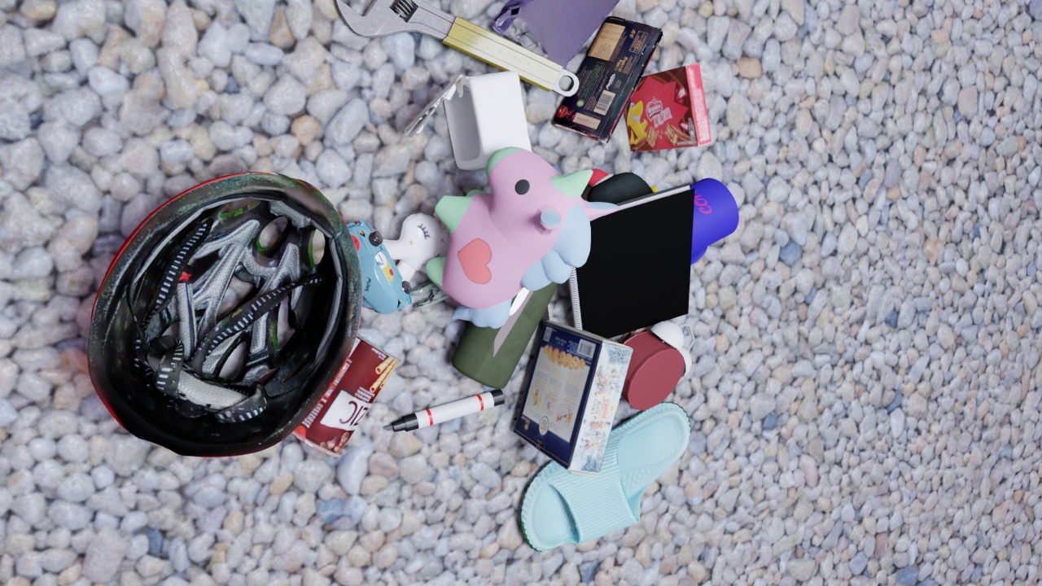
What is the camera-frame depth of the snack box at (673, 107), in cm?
87.8
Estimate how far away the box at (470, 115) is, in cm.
79.1
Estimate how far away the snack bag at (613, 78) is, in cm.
88.2
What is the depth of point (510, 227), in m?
0.70
